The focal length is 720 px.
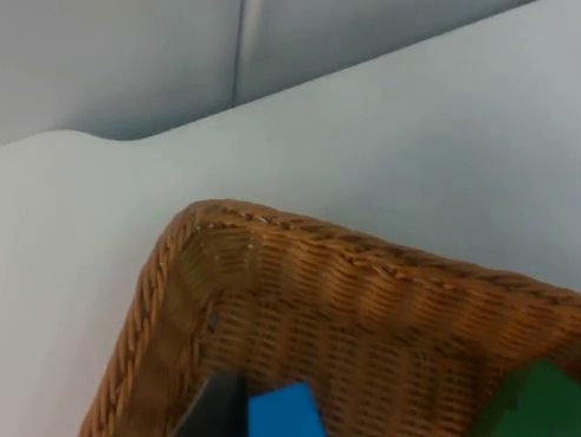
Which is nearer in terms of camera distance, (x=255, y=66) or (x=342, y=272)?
(x=342, y=272)

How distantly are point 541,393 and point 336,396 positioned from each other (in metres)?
0.106

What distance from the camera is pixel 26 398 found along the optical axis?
0.393 meters

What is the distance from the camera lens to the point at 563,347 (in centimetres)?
40.5

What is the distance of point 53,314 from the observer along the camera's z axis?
0.414m

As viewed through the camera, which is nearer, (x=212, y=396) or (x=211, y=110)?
(x=212, y=396)

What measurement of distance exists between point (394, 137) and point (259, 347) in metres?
0.177

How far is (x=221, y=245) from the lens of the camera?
0.396m

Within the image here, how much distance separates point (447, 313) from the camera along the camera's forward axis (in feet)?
1.325

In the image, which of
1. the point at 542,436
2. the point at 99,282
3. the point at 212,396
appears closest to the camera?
the point at 212,396

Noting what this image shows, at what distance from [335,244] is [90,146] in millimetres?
181

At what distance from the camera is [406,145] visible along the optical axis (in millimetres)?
494

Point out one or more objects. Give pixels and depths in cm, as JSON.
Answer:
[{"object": "basket", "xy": [140, 338], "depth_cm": 35.1}, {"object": "green cube", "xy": [544, 424], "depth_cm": 35.9}]

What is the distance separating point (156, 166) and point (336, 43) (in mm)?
173

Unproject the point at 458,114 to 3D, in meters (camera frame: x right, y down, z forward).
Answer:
(0.117, -0.073, 0.510)

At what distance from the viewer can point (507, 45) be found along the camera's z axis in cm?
54.2

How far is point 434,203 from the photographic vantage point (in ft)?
1.566

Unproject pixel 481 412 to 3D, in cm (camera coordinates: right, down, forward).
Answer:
(10.5, 10.8, 40.8)
